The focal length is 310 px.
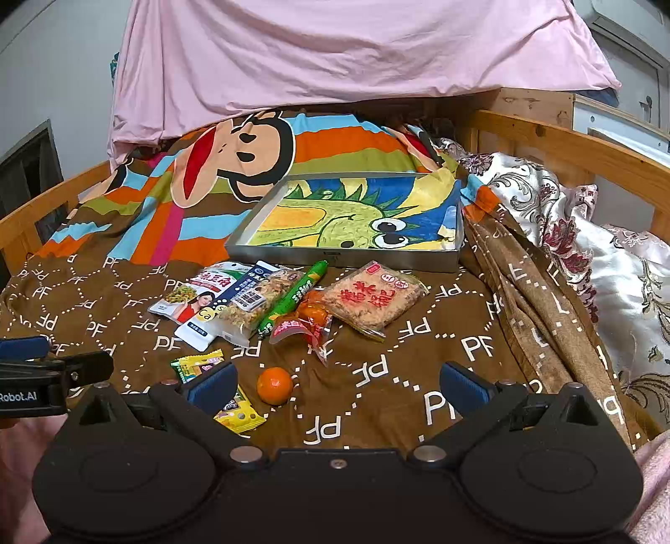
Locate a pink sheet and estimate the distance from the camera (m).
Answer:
(335, 55), 0.647 m

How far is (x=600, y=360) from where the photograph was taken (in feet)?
0.63

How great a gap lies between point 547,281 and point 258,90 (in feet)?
2.79

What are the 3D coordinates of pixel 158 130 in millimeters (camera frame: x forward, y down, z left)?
(798, -514, 584)

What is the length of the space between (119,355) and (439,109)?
3.539 ft

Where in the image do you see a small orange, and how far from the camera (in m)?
(274, 385), 0.258 m

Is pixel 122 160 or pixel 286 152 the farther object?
pixel 122 160

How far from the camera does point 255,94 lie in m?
0.74

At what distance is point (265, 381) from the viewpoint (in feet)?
0.85

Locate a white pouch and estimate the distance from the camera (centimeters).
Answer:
(189, 295), 38.0 centimeters

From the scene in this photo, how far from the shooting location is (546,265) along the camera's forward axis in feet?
0.91

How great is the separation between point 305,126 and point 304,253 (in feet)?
1.43

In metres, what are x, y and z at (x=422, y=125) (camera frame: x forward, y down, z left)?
(0.837, -0.497, -0.255)

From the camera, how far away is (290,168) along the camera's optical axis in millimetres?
659

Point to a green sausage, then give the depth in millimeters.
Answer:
(293,299), 362 millimeters

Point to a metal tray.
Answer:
(344,264)

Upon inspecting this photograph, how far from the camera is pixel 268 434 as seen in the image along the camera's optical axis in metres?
0.23

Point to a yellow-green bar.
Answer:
(201,366)

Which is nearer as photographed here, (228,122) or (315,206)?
(315,206)

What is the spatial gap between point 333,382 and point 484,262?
21.7 cm

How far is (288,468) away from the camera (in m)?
0.05

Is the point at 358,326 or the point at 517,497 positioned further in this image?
the point at 358,326

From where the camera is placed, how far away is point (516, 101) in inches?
20.53
